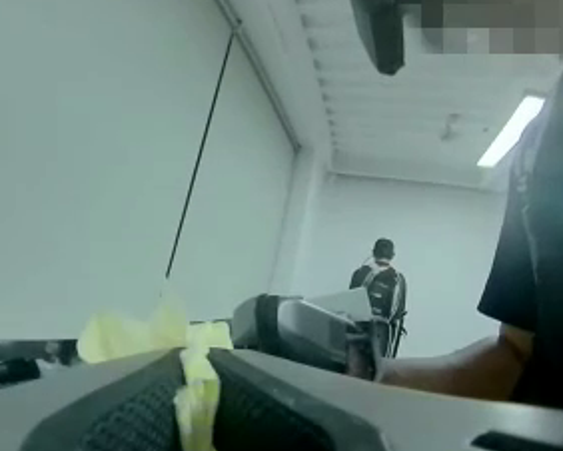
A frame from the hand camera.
Operator: Along the viewing direction, how far away is pixel [202, 190], in feet? A rough figure will do. Format: JSON
Robot: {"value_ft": 5}
Operator: What depth would a depth sensor at the camera report for pixel [14, 292], in feet? A rough figure will do. Format: JSON
Robot: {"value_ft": 2}
Operator: Is the gap between the camera and pixel [292, 206] smaller than 5 feet? Format: JSON
Robot: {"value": false}
